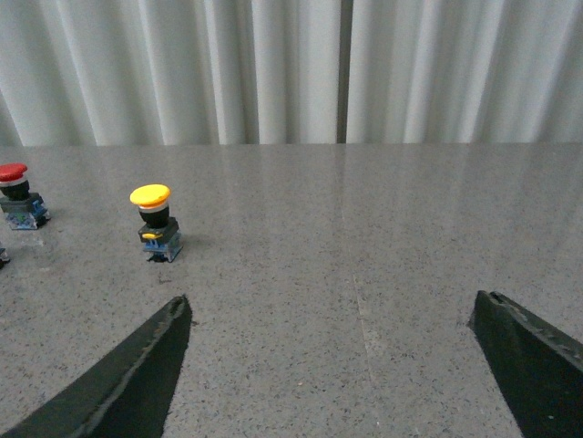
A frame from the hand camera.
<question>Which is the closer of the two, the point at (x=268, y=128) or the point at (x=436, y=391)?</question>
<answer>the point at (x=436, y=391)</answer>
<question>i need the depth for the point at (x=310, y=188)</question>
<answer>54 cm</answer>
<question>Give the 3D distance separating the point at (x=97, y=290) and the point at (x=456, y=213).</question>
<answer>43 cm</answer>
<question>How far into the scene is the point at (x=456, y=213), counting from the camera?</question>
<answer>47 cm</answer>
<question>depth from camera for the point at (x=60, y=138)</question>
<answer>76 cm</answer>
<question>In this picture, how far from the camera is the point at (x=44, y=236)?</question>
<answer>43 cm</answer>
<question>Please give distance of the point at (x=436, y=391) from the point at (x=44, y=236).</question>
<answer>45 cm</answer>
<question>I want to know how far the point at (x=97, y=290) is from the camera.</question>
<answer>35 cm</answer>
